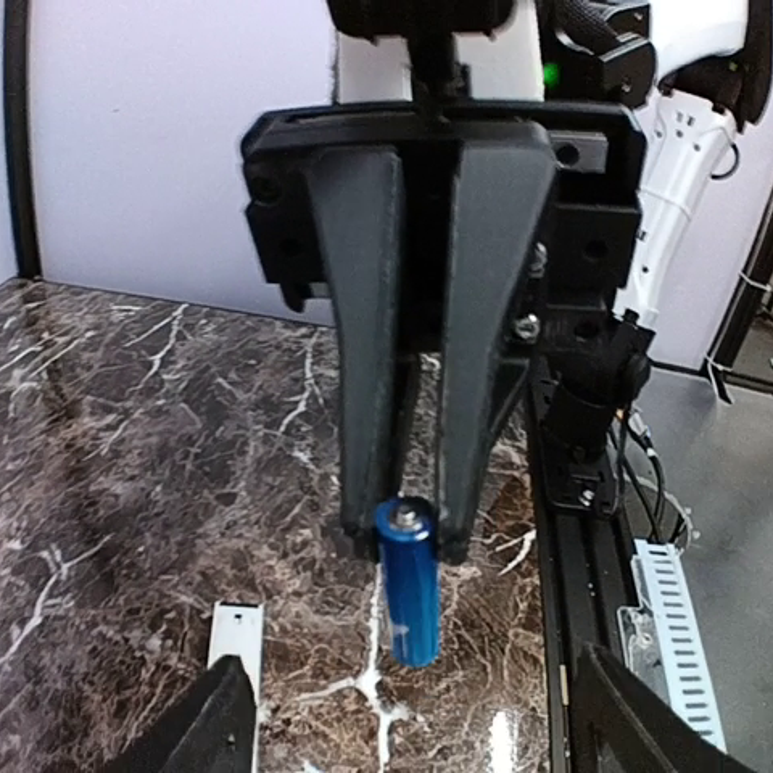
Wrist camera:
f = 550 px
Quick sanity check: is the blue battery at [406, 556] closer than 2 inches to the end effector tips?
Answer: Yes.
